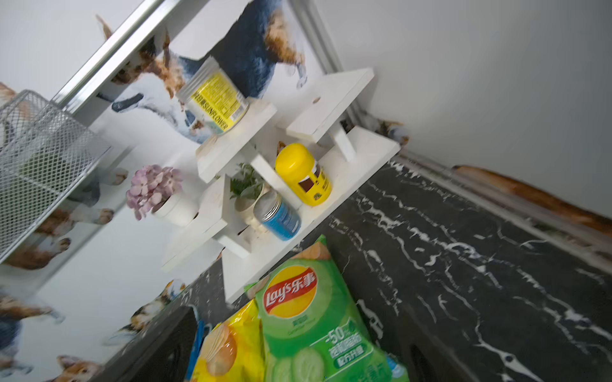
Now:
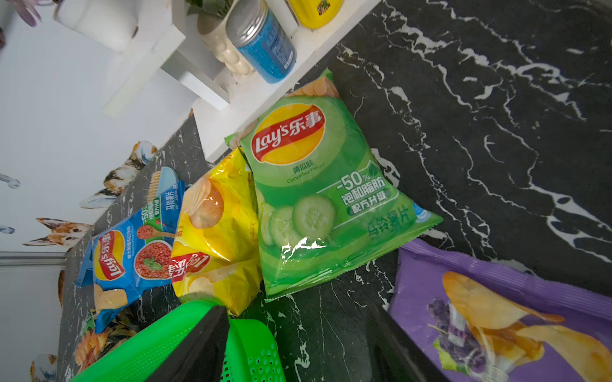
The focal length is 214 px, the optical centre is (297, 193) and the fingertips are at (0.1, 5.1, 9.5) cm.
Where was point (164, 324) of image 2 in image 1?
out of view
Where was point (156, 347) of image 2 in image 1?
out of view
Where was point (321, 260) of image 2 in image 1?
out of view
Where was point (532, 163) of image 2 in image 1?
[477, 322]
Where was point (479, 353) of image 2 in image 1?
out of view
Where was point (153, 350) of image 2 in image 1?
out of view
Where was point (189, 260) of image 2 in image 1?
out of view
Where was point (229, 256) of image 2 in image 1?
out of view
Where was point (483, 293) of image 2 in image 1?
out of view
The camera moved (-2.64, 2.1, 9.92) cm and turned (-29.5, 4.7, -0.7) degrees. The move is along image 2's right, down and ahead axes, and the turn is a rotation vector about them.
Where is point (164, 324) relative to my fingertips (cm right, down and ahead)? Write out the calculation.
Same point in image 1: out of view, so can't triangulate
Estimated depth ≈ 22.6 cm
Right of the camera ≈ -14.0 cm
Down from the camera ≈ 12.9 cm
From the fingertips = (right, down, depth) − fingertips = (-14.0, 12.9, 22.6) − (0.1, 5.1, 9.5) = (-14.1, 7.8, 13.1) cm
Would the fingertips close on that exact spot? no
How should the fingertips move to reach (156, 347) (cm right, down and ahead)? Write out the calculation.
Same point in image 1: out of view, so can't triangulate
Estimated depth ≈ 25.1 cm
Right of the camera ≈ -16.4 cm
Down from the camera ≈ 16.9 cm
From the fingertips = (right, down, depth) − fingertips = (-16.4, 16.9, 25.1) − (0.1, 5.1, 9.5) = (-16.5, 11.8, 15.6) cm
Would the fingertips close on that exact spot? no
